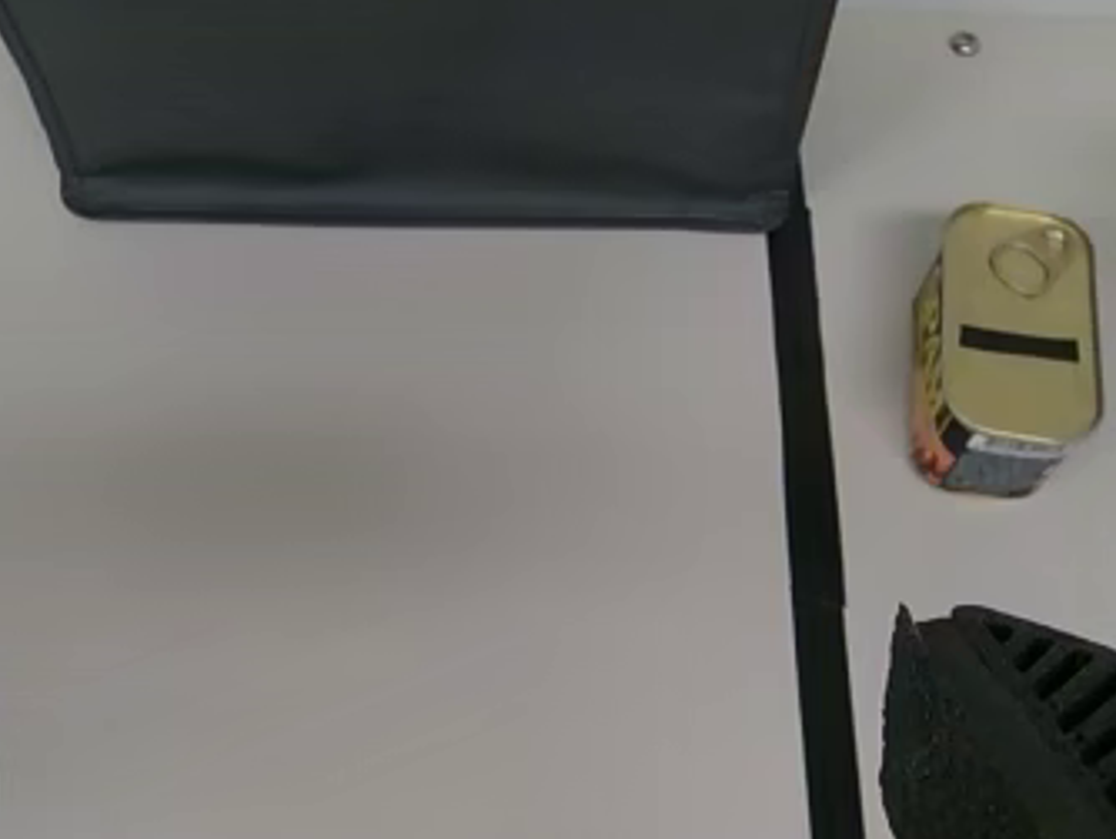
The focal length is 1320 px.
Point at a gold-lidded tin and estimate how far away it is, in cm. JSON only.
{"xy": [1007, 312], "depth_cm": 46.8}
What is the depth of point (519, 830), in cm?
43.4
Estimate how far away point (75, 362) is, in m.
0.507
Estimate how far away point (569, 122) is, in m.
0.493
